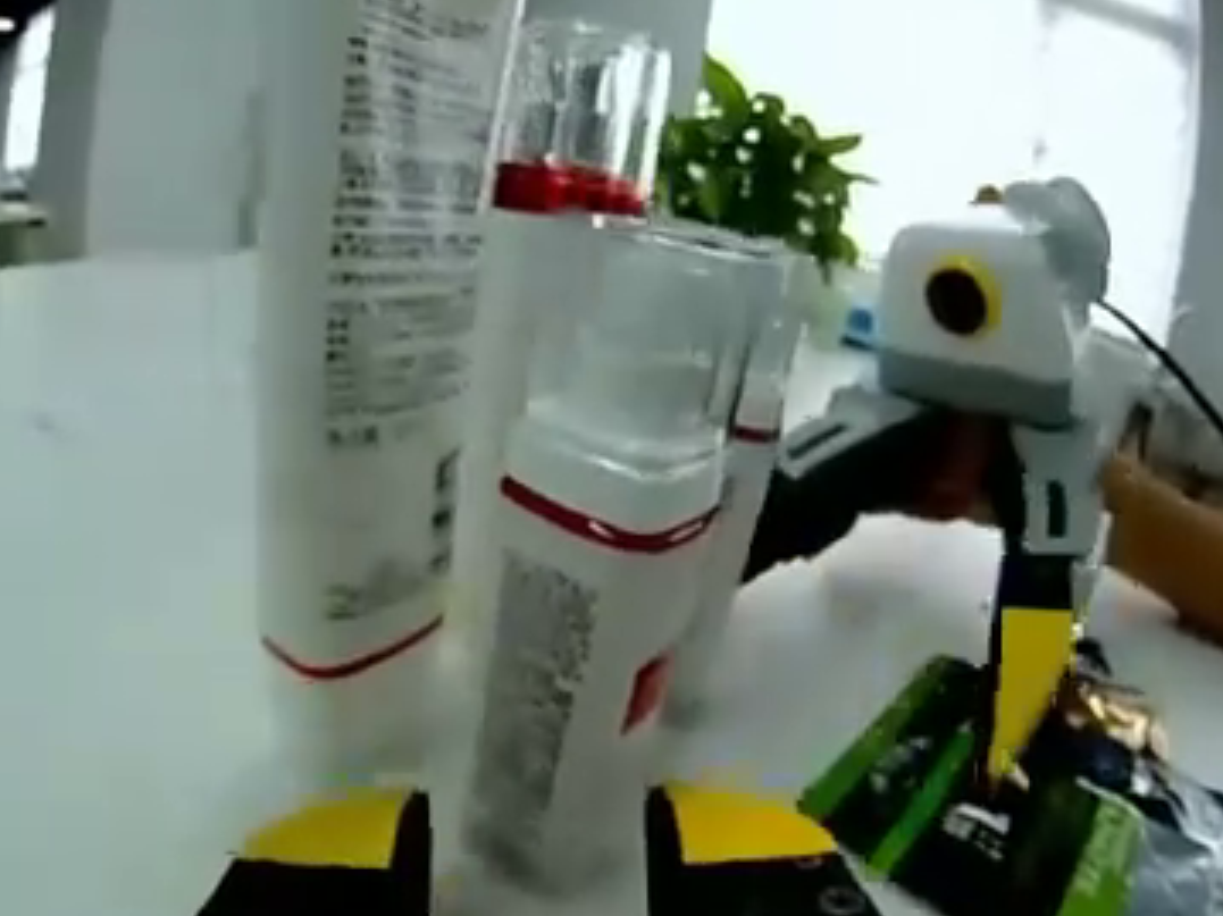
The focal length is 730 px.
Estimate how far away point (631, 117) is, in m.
0.163
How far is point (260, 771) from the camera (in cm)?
14.3
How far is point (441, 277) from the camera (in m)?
0.121
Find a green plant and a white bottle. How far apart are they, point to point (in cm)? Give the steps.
Green plant: at (744, 165), depth ~ 88.1 cm
White bottle: at (614, 451), depth ~ 9.4 cm
Offset in the image plane ~ 49.1 cm
Depth offset = 88.1 - 9.4 = 78.7 cm
Straight-line distance = sqrt(offset in the image plane**2 + depth offset**2) = sqrt(49.1**2 + 78.7**2) = 92.8 cm
